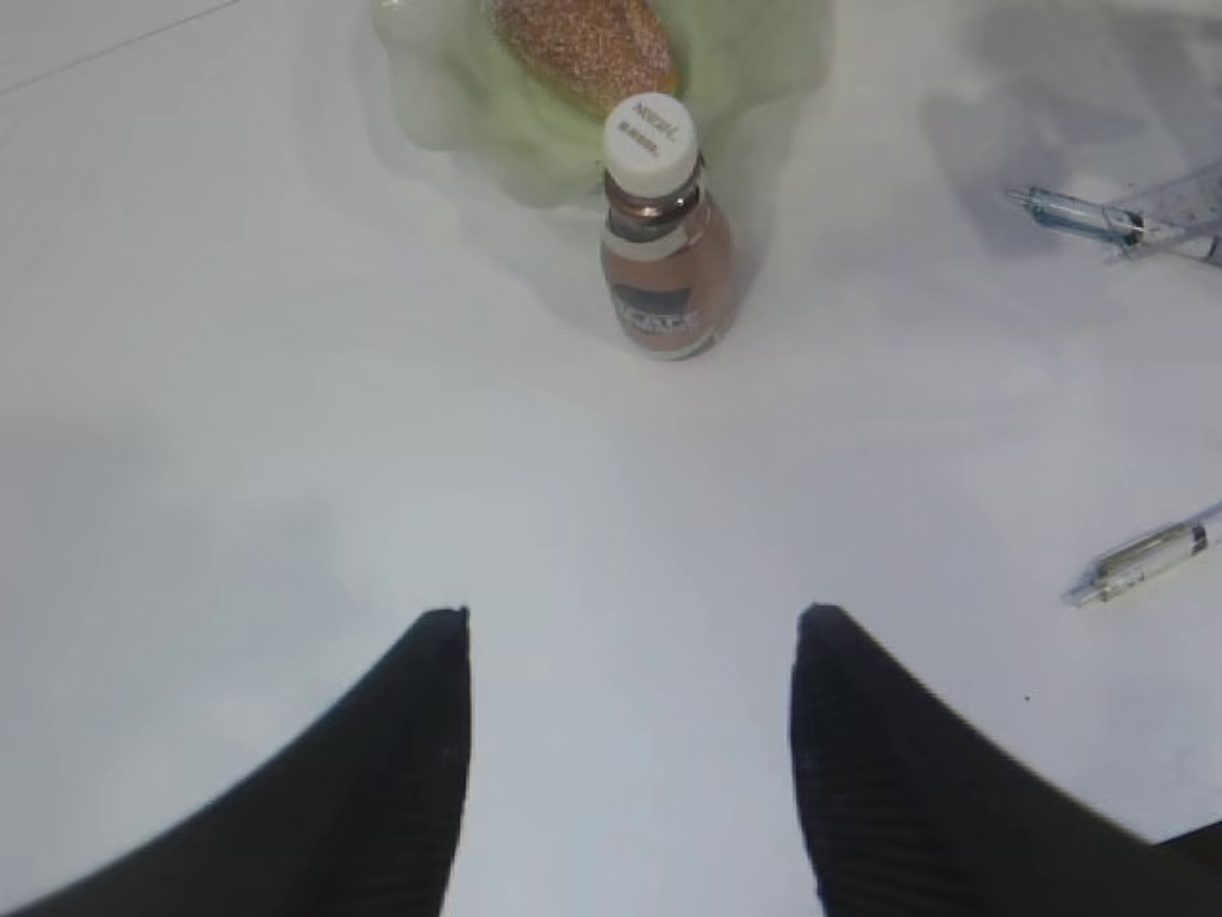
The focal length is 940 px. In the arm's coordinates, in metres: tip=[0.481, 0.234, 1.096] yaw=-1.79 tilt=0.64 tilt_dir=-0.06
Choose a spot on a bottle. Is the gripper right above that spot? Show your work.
Bottle: at (669, 247)
Going straight down, the gripper lands at: (703, 679)
Error right in the picture: about -0.007 m
Error up in the picture: about 0.159 m
Picture right, in the arm's axes = (cos(yaw), sin(yaw)) = (cos(-1.79), sin(-1.79)) = (-0.217, -0.976)
Picture up, in the arm's axes = (-sin(yaw), cos(yaw)) = (0.976, -0.217)
Move = error right * picture right + error up * picture up = -0.007 * (-0.217, -0.976) + 0.159 * (0.976, -0.217) = (0.157, -0.028) m
New position = tip + move = (0.481, 0.234) + (0.157, -0.028) = (0.638, 0.206) m
Distance to move = sqrt(0.157^2 + (-0.028)^2) = 0.159 m
Lined up (within 0.02 m)? 0.159 >= 0.02, so no
